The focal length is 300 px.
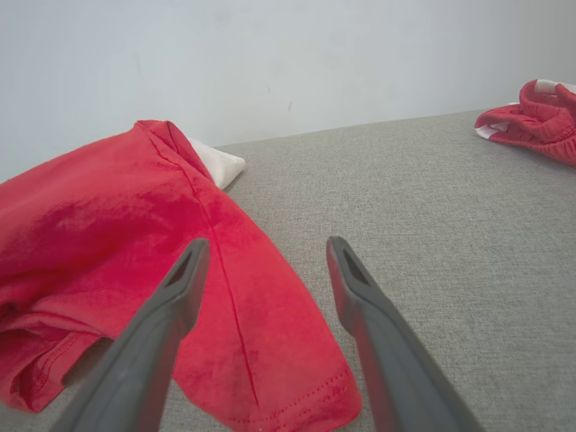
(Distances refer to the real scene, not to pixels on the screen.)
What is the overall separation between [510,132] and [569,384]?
0.741 feet

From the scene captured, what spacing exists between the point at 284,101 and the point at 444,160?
1.178 ft

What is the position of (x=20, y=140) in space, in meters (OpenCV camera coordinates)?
(-0.647, -0.185, 0.683)

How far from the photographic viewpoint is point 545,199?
20.8 cm

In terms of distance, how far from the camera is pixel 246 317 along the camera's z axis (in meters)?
0.153

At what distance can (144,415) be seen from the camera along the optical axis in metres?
0.056

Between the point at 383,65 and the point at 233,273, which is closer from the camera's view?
the point at 233,273

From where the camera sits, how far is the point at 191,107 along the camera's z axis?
585mm

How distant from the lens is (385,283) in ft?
0.580

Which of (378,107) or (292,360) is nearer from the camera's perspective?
(292,360)

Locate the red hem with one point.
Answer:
(309, 399)

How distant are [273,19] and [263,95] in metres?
0.118

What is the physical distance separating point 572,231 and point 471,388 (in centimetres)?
13.0

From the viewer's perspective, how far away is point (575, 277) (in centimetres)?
15.7

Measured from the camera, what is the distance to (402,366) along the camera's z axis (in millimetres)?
64

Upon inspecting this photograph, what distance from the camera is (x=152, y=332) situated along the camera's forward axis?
2.72 inches

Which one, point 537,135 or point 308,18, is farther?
point 308,18

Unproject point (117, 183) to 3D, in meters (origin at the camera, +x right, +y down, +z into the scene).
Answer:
(-0.115, -0.022, 0.196)
